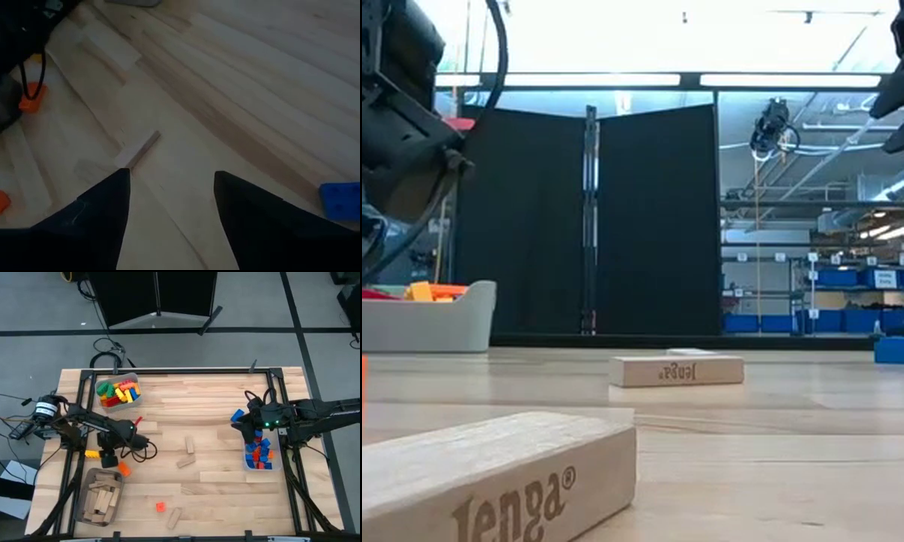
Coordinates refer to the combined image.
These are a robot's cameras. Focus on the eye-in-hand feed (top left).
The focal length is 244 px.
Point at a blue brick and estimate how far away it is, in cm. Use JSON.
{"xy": [355, 200], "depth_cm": 21.5}
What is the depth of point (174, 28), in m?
0.429
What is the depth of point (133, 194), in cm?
33.1
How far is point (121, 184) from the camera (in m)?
0.087
